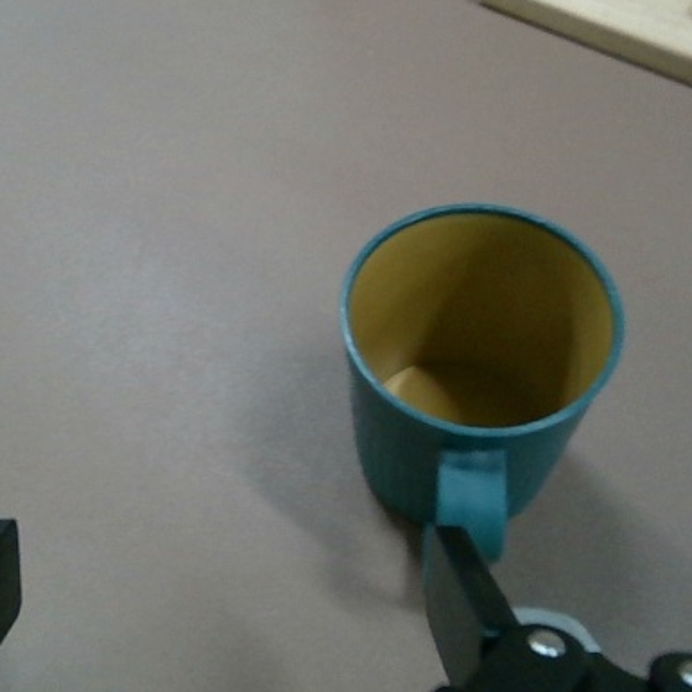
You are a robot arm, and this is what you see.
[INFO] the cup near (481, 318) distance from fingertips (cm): 14.9
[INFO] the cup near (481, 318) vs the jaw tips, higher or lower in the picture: higher
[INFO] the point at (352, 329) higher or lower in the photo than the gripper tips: higher
